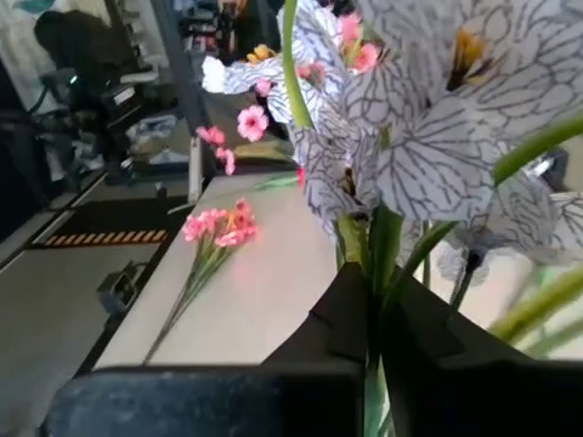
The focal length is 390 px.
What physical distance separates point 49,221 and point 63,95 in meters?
2.212

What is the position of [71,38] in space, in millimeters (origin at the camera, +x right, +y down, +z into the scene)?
(-1258, -1035, 2333)

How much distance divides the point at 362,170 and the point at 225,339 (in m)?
0.496

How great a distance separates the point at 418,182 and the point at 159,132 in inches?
111.58

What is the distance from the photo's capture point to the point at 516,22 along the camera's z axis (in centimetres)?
6.8

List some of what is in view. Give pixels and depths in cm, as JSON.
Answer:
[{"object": "veined white blossoms", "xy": [446, 109], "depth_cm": 7.2}]

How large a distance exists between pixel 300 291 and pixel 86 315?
1.648 m

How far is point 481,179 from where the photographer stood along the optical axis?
70 millimetres

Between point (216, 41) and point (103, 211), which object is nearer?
point (216, 41)

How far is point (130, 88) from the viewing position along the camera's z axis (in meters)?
1.089

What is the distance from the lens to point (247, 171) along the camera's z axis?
955mm

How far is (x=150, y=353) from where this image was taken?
1.776ft

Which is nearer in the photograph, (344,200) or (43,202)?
(344,200)

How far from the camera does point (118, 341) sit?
0.569m

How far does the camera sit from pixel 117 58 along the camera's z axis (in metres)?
2.568

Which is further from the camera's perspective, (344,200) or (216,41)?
(216,41)

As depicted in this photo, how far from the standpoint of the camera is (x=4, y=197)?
2.564 m

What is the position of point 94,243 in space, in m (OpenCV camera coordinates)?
(-1.156, 0.146, 2.406)
